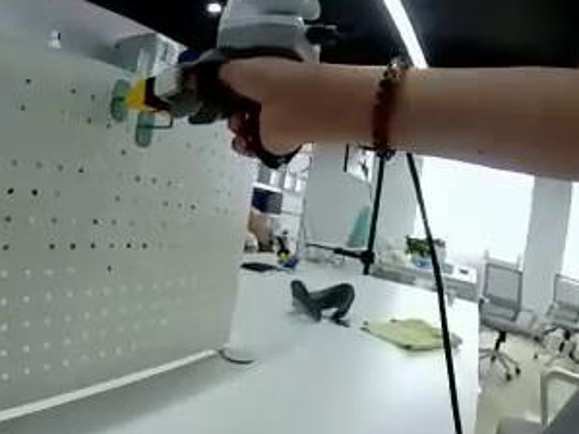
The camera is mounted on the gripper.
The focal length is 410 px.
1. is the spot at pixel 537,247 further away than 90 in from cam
Yep.
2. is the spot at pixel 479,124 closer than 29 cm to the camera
Yep.
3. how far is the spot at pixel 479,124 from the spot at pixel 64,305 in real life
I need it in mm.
398
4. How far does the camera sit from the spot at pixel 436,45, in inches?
150.0
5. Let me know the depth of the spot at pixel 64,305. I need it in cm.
36.7
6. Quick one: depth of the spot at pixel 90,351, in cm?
40.2
